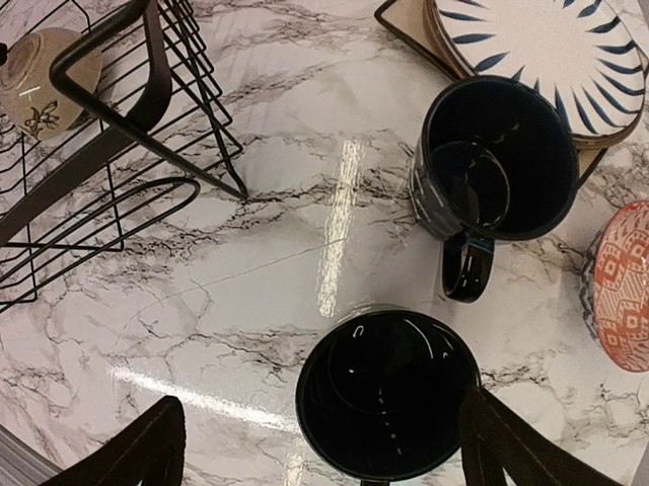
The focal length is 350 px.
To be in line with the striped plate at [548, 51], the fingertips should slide 18 centimetres to the right.
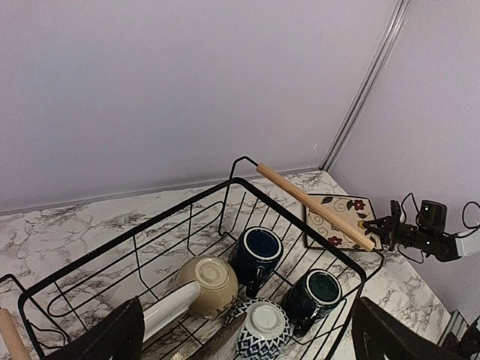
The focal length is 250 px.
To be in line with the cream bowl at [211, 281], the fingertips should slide 5 centimetres to the left.
